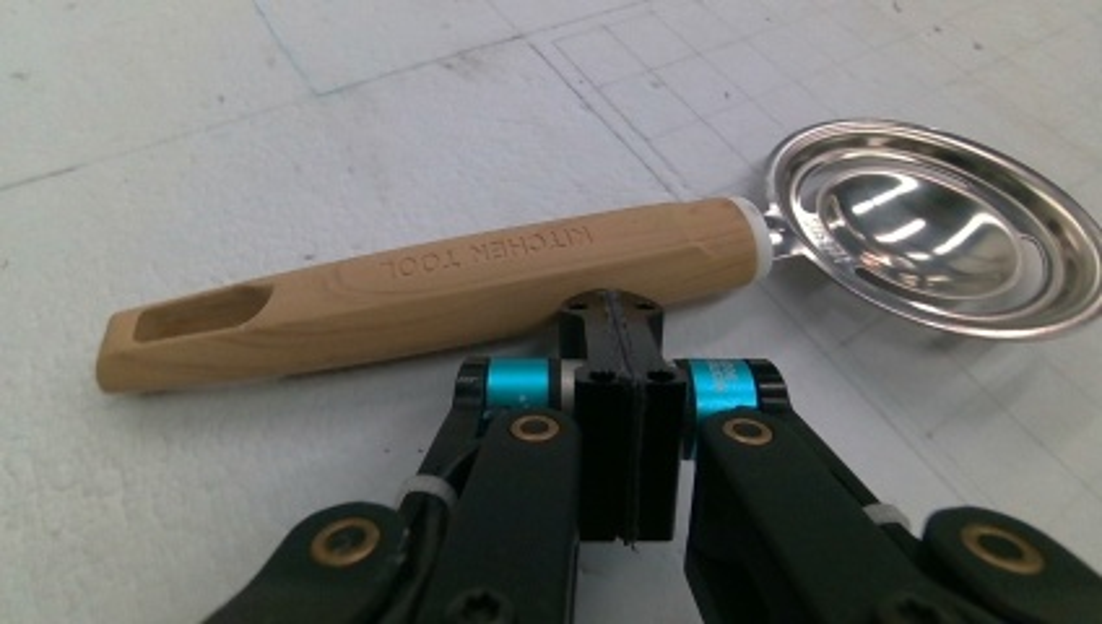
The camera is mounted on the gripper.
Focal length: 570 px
Along the viewing direction, how far away is the wooden handle, in inches? Round it.
4

teleop here, will the wooden handle fit between the pads at 2 inches open?
Yes.

What's your best estimate of how long the wooden handle is, in inches? Round it.
5

